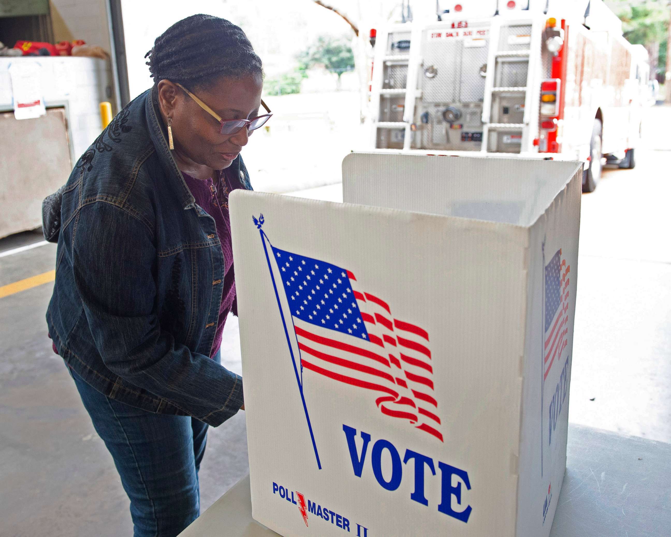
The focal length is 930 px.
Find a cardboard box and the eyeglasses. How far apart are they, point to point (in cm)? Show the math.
Cardboard box: at (410, 346), depth ≈ 135.7 cm
Eyeglasses: at (231, 123), depth ≈ 184.5 cm
Gap across the image ≈ 50.9 cm
Depth gap = 184.5 - 135.7 = 48.8 cm
Total distance = sqrt(gap across the image^2 + depth gap^2) = sqrt(50.9^2 + 48.8^2) = 70.5 cm
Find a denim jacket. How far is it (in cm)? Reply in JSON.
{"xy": [140, 275], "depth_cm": 173.4}
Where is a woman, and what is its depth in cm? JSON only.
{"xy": [158, 264], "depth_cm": 178.5}
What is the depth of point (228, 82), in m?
1.816
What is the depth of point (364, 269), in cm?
136.7
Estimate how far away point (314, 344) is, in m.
1.445
